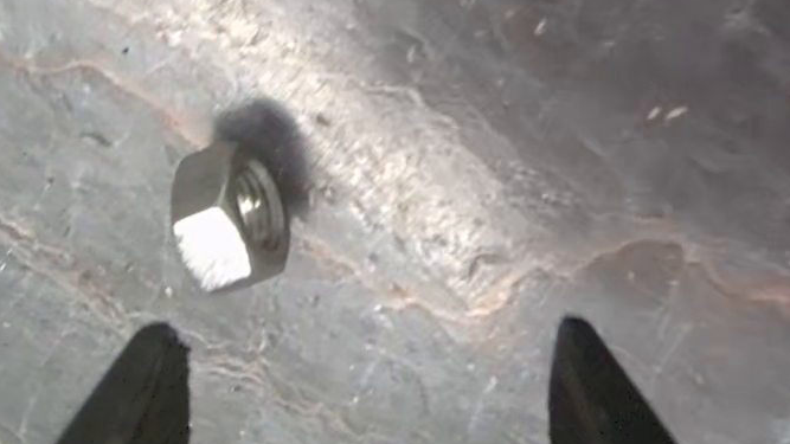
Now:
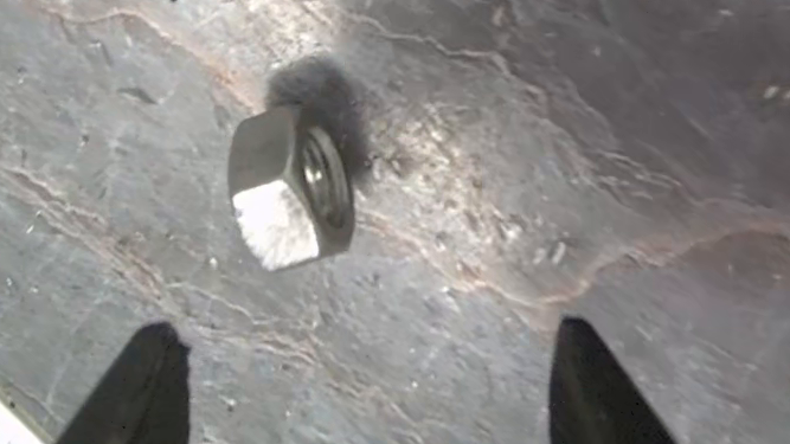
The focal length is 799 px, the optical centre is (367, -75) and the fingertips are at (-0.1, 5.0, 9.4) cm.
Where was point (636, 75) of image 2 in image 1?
[535, 103]
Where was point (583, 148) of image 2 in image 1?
[493, 171]
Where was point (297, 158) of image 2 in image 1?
[232, 188]
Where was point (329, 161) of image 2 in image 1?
[267, 191]
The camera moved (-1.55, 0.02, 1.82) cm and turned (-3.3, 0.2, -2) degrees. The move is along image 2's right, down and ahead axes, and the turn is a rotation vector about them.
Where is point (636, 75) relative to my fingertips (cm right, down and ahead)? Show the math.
In image 1: (535, 103)
Lens distortion: small
Corrected for the turn = (535, 103) rotated by (3.3, -0.2, 2) degrees = (525, 61)
Shift in x = 525 - 636 = -111 px
Pixels from centre = 525 - 367 = 158 px
Depth = (focal length * move right - pixels from centre * move ahead) / shift = (799 * (-1.55) - 158 * 1.82) / (-111) = (-1238.45 - 287.56) / (-111) = -1526.01 / (-111) = 13.7 cm
Right of the camera ≈ 4.7 cm
Down from the camera ≈ 2.4 cm
From the fingertips = (right, down, depth) - fingertips = (4.7, 2.4, 13.7) - (-0.1, 5.0, 9.4) = (4.8, -2.6, 4.3) cm
Would closing now pinch that exact spot? no
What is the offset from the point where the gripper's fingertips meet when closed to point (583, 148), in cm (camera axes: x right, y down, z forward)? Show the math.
In image 1: (493, 171)
Lens distortion: small
Corrected for the turn = (493, 171) rotated by (3.3, -0.2, 2) degrees = (480, 125)
Shift in x = 480 - 583 = -103 px
Pixels from centre = 480 - 367 = 113 px
Depth = (focal length * move right - pixels from centre * move ahead) / shift = (799 * (-1.55) - 113 * 1.82) / (-103) = (-1238.45 - 205.66) / (-103) = -1444.11 / (-103) = 14.0 cm
Right of the camera ≈ 3.8 cm
Down from the camera ≈ 3.7 cm
From the fingertips = (right, down, depth) - fingertips = (3.8, 3.7, 14.0) - (-0.1, 5.0, 9.4) = (3.9, -1.3, 4.6) cm
Would closing now pinch that exact spot? no
